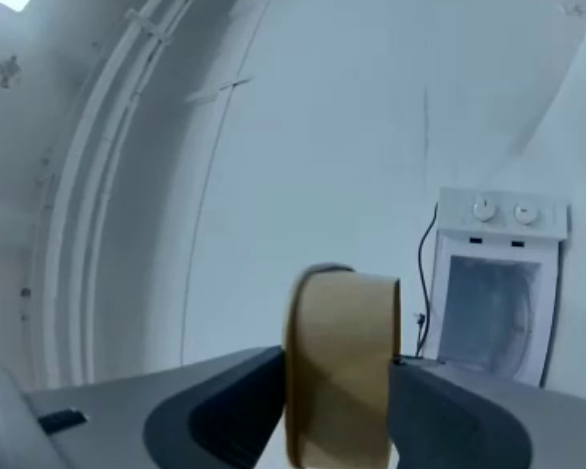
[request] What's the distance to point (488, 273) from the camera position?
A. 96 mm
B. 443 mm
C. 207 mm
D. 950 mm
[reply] B
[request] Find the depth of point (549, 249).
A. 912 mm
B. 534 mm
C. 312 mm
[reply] C
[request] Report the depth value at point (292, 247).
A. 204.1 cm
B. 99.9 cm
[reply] B
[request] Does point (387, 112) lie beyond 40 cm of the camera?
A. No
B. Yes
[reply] B
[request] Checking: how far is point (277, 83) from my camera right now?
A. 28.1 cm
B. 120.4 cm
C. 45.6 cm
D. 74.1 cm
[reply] B
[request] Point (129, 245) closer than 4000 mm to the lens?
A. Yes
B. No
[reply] A
